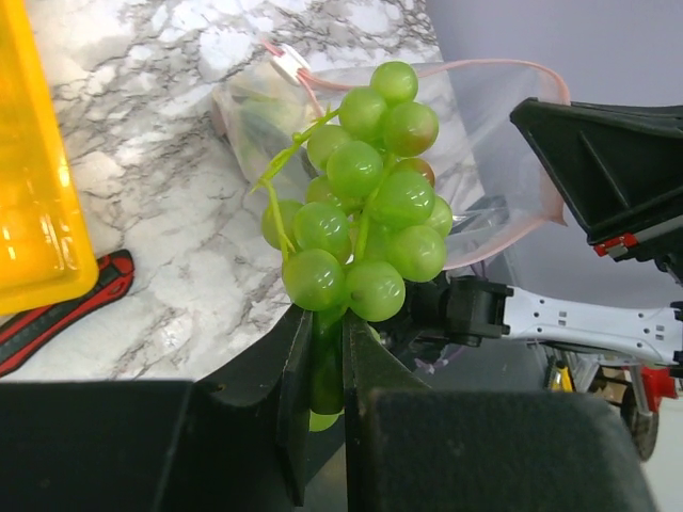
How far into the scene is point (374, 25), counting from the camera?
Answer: 59.3 centimeters
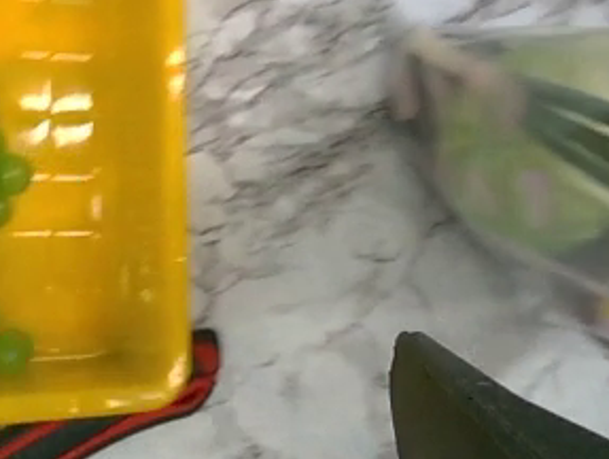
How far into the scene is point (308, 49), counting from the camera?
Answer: 46.0 centimeters
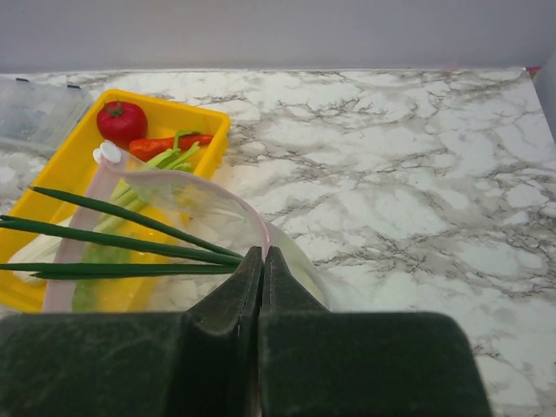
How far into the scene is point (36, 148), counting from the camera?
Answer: 59.0 centimeters
